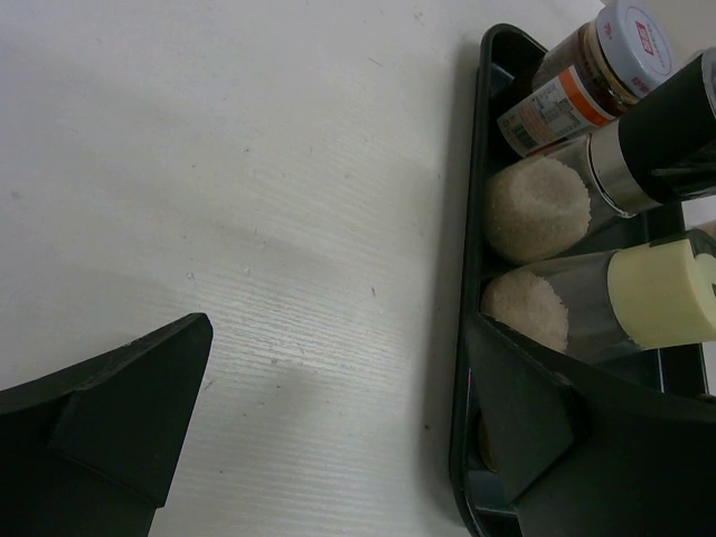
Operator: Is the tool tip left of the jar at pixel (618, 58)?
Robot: yes
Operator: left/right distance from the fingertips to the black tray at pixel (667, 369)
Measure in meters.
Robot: My estimate is 0.255 m to the right.
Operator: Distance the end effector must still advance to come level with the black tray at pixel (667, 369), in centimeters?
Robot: 7.6 cm forward.
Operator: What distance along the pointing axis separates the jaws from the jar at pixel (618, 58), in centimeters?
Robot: 16.0 cm forward.
